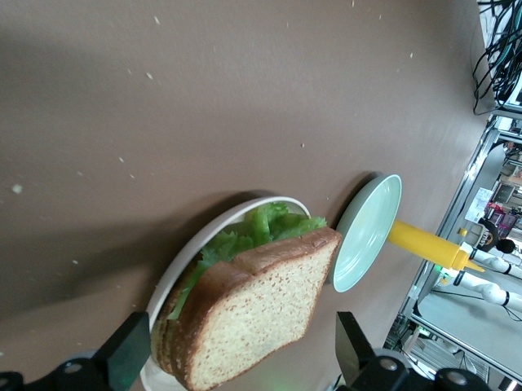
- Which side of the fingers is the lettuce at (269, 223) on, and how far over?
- 1.5 centimeters right
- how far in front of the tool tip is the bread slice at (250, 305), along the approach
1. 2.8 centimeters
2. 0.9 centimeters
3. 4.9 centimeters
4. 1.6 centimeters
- 3. 4.9 centimeters
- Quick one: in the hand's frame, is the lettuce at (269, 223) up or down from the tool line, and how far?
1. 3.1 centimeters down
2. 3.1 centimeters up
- 2. 3.1 centimeters up
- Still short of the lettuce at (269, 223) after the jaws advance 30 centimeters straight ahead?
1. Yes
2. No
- 2. No
